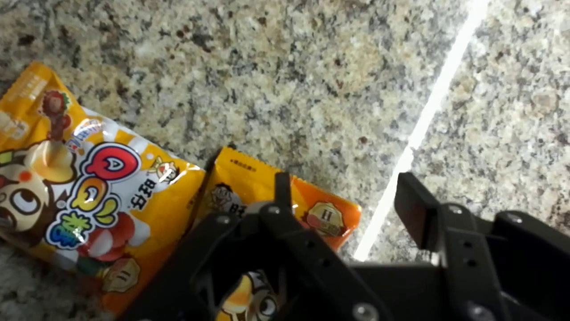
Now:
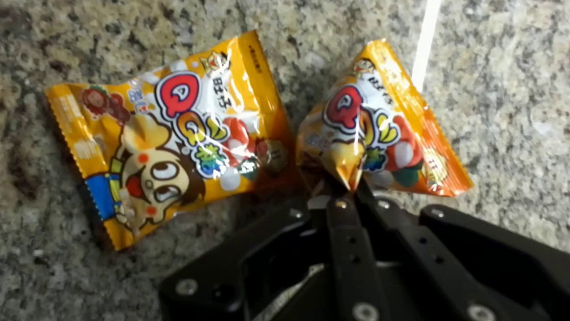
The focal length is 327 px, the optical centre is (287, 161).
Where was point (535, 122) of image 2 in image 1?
hidden
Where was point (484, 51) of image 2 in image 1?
hidden
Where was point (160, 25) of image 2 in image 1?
[110, 99]
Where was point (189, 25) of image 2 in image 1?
[138, 107]
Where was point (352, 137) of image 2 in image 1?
hidden
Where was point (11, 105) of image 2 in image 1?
out of view
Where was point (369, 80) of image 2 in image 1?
hidden
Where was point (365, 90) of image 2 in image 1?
hidden
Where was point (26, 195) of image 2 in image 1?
out of view
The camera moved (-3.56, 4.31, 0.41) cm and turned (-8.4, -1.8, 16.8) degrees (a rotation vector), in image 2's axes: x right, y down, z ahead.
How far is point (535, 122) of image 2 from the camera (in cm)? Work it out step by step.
Same point in image 1: hidden, so can't triangulate
Depth: about 22.0 cm
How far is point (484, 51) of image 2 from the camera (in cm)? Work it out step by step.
Same point in image 1: hidden, so can't triangulate
Depth: about 21.1 cm
